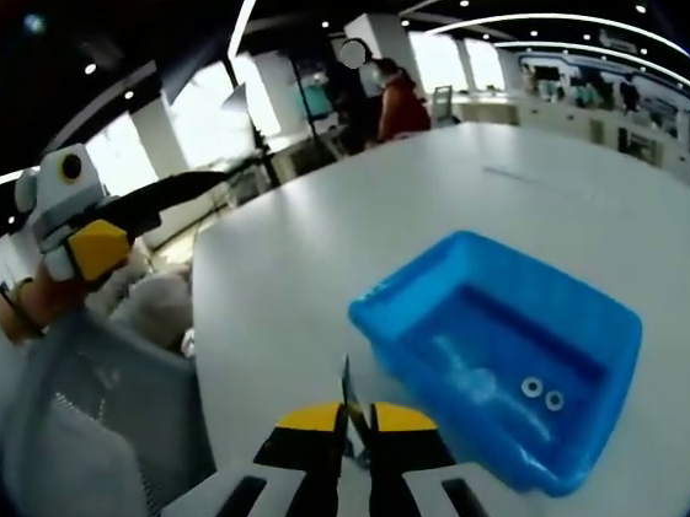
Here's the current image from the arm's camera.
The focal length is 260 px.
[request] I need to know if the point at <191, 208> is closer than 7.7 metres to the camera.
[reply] yes
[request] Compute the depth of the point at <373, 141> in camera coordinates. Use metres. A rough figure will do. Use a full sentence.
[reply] The camera is separated from the point at <373, 141> by 2.17 metres.
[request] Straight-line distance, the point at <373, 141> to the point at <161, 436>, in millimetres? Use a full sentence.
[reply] From the point at <373, 141> to the point at <161, 436> it is 2394 millimetres.
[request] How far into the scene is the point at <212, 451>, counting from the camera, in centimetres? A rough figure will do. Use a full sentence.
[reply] The distance between the lens and the point at <212, 451> is 15 centimetres.
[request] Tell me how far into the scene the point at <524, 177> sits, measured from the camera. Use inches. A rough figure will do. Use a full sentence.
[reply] The z-distance from the camera to the point at <524, 177> is 15 inches.
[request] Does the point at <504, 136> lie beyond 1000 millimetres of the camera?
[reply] no
